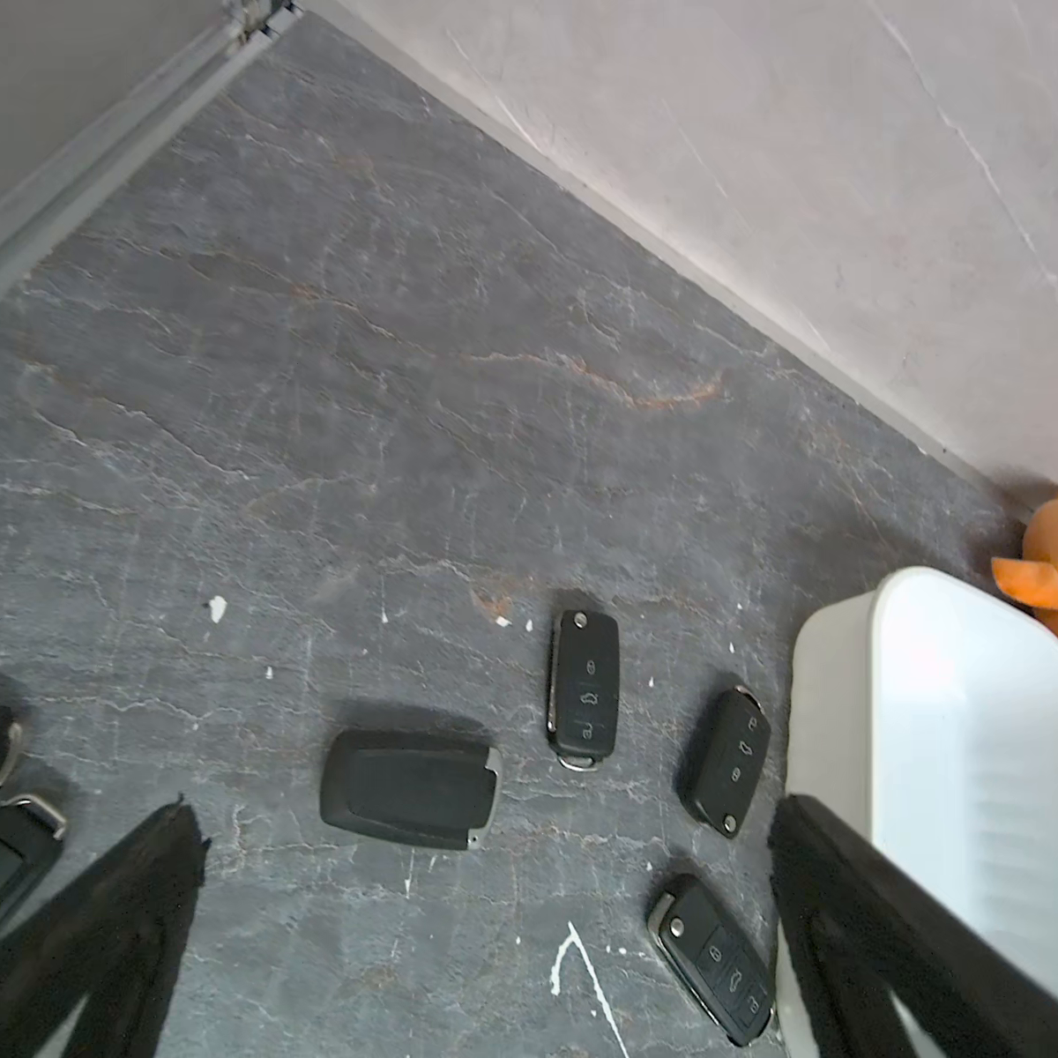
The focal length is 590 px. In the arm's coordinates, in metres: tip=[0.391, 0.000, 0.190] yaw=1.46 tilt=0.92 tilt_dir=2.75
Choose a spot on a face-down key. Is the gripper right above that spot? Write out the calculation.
Face-down key: at (411, 788)
Where the gripper would land: (347, 800)
Offset right in the picture ≈ 0.026 m
Offset up in the picture ≈ 0.004 m
Picture right, in the arm's axes = (cos(yaw), sin(yaw)) = (cos(1.46), sin(1.46)) = (0.111, 0.994)
Picture up, in the arm's axes = (-sin(yaw), cos(yaw)) = (-0.994, 0.111)
Move = offset right × picture right + offset up × picture up = 0.026 × (0.111, 0.994) + 0.004 × (-0.994, 0.111) = (-0.001, 0.026) m
Goal = tip + move = (0.391, 0.000) + (-0.001, 0.026) = (0.390, 0.026) m
Length of the move = √((-0.001)² + 0.026²) = 0.026 m
Lined up (within 0.02 m)? 0.026 ≥ 0.02, so no
